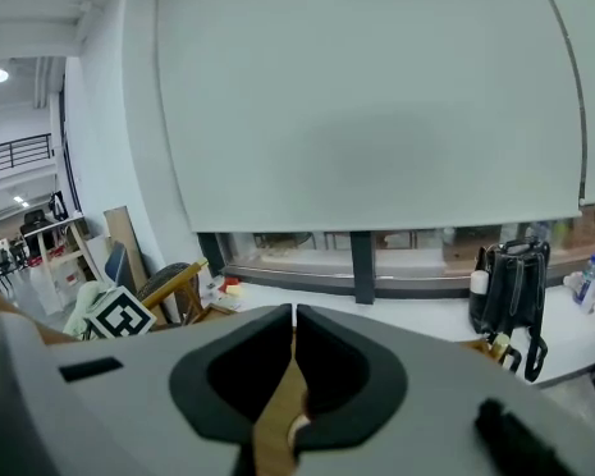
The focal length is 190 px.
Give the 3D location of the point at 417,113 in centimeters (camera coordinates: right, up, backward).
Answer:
(34.6, 34.3, -43.0)

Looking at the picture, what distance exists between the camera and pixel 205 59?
575mm

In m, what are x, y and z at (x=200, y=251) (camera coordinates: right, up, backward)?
(-0.590, -0.092, -1.114)

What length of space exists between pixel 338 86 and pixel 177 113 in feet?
2.60

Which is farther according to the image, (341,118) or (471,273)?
(471,273)

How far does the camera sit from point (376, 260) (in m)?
0.99

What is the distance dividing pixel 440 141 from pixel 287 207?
552mm

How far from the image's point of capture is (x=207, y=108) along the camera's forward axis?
26.40 inches

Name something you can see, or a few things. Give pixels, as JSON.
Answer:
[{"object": "window blind", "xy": [369, 74]}]

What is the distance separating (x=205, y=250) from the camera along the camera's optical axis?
1146mm

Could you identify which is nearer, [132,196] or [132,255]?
[132,196]

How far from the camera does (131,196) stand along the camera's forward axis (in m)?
0.85

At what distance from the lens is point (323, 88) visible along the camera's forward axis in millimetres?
494

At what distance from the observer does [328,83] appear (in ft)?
1.58

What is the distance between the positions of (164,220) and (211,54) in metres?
0.83

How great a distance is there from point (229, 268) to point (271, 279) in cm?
35.6

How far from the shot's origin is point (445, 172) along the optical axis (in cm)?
46.7

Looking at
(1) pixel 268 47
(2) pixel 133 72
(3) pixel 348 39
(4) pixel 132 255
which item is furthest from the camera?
(4) pixel 132 255
